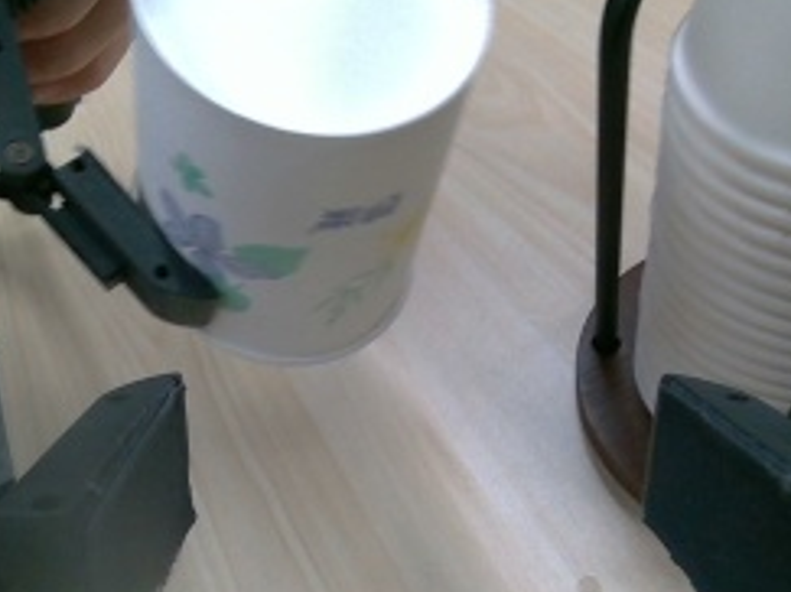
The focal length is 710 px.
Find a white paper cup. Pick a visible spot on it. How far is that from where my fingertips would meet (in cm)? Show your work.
Where the fingertips would meet: pixel (412, 414), depth ≈ 11.2 cm
White paper cup: pixel (304, 76), depth ≈ 10.3 cm
Ahead = object depth - fingertip depth = 10.3 - 11.2 = -0.9 cm
Right of the fingertips ≈ -1.6 cm
Down from the fingertips ≈ -5.0 cm
Straight-line distance = √(ahead² + right² + down²) = √((-0.9)² + (-1.6)² + (-5.0)²) = 5.3 cm
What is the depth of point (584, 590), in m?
0.19
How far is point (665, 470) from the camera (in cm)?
9.3
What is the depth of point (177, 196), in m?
0.12
